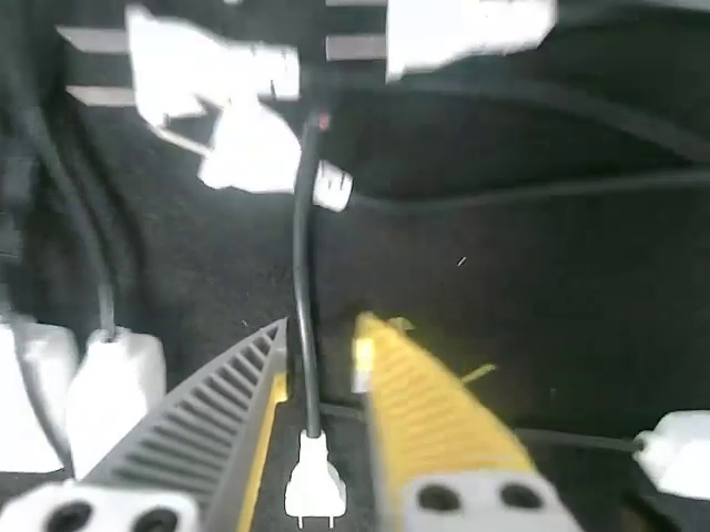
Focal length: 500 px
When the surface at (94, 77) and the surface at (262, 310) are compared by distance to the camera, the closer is the surface at (94, 77).
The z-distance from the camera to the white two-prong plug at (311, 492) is 18.5 cm.
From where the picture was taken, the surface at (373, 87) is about 12.5 cm away.
